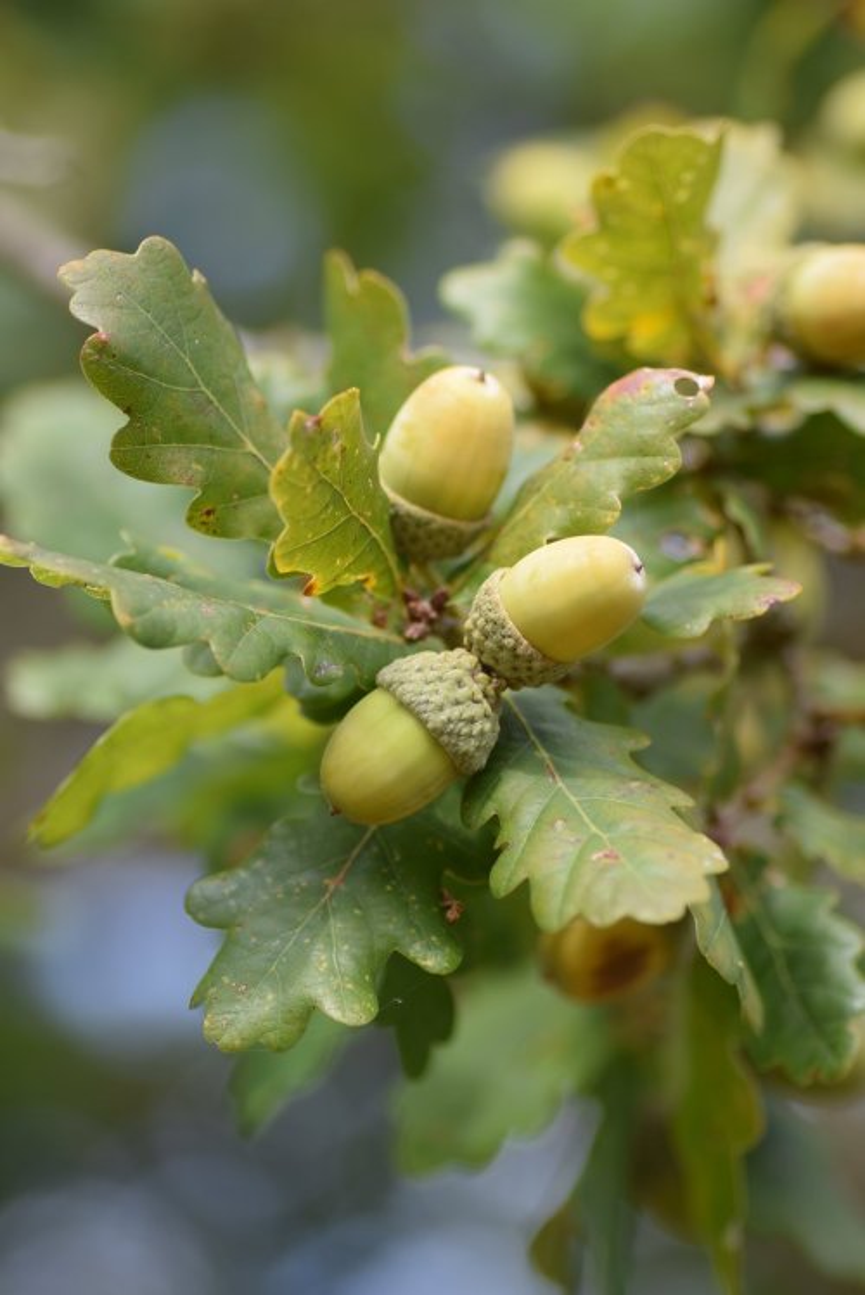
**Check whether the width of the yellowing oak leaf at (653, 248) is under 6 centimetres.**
Yes.

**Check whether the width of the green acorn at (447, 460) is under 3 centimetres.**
Yes.

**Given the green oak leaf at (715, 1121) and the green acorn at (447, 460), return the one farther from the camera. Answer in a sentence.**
Comparing the green acorn at (447, 460) and the green oak leaf at (715, 1121), the more distant object is the green oak leaf.

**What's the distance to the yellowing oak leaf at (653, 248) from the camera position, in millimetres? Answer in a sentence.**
Measured from the camera, the yellowing oak leaf at (653, 248) is 378 millimetres away.

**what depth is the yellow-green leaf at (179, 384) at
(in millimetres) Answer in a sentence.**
The yellow-green leaf at (179, 384) is at a depth of 317 millimetres.

